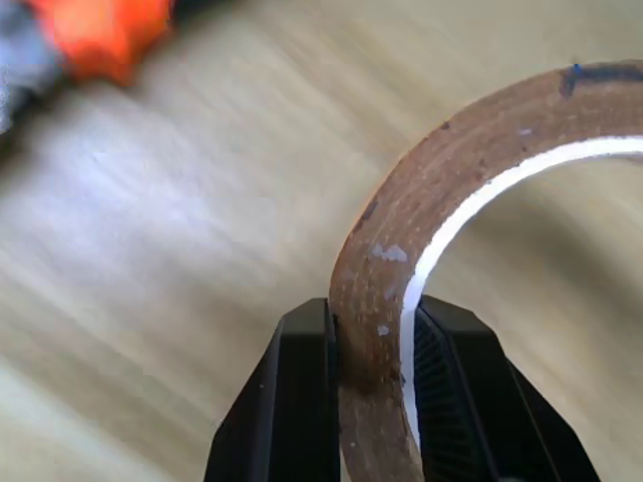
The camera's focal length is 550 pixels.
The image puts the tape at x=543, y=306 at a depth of 14.8 cm.
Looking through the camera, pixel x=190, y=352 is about 13.7 cm away.
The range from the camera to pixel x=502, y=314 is 14.6 cm.
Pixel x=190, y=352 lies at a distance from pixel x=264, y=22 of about 9.0 cm.
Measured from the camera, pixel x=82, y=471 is 12.9 cm away.
